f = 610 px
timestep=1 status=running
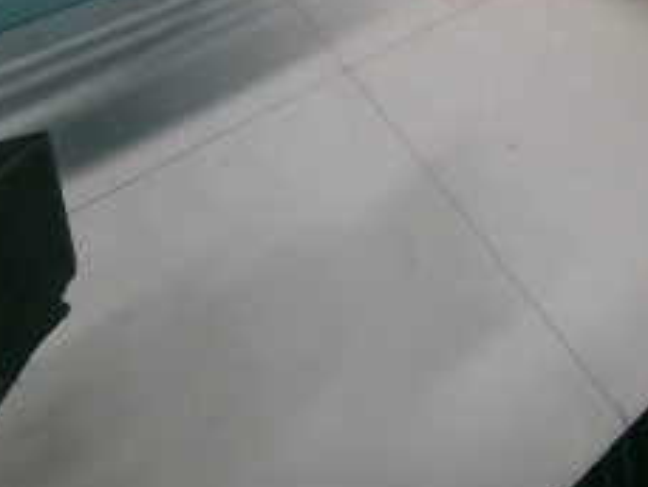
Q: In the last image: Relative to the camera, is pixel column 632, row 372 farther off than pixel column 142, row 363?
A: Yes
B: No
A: A
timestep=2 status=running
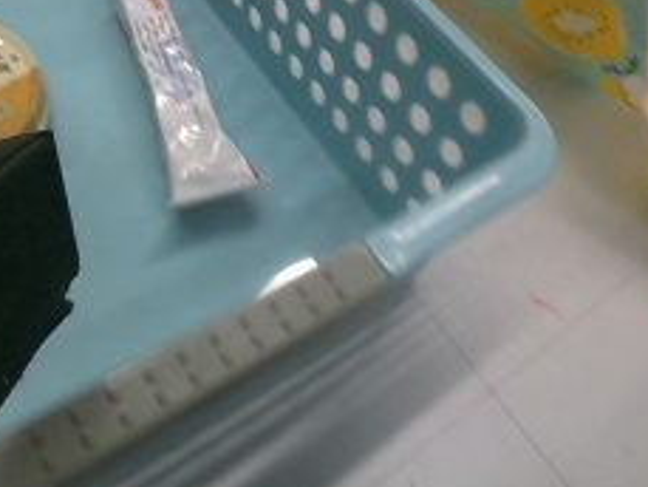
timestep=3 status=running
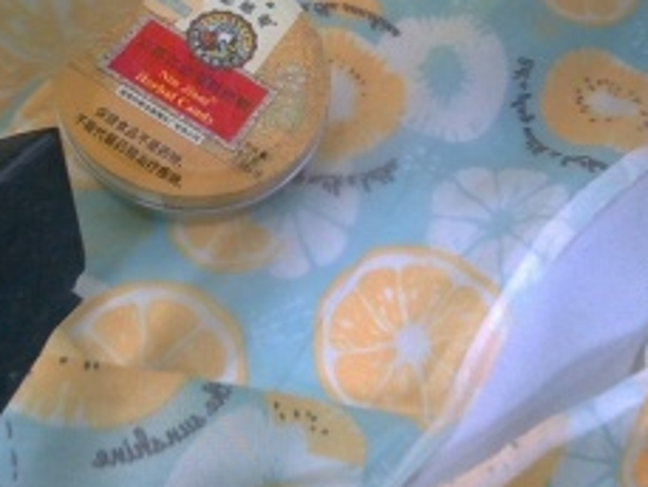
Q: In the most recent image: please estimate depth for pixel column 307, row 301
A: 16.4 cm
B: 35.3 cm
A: A
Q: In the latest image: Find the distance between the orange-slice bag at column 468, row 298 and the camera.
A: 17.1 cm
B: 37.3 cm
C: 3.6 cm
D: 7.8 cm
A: A
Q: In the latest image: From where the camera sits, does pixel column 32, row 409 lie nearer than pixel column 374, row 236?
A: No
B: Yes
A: B
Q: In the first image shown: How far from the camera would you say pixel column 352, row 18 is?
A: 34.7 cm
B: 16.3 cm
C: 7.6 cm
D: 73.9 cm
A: B
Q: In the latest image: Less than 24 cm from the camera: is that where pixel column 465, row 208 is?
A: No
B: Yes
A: B
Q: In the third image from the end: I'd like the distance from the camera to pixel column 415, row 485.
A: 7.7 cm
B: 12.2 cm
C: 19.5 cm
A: B
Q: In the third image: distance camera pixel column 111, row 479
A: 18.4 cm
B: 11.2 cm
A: B
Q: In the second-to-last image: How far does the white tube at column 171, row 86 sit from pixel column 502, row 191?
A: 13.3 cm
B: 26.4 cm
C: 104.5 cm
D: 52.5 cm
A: A
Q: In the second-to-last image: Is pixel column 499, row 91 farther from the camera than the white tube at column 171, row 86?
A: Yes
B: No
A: B
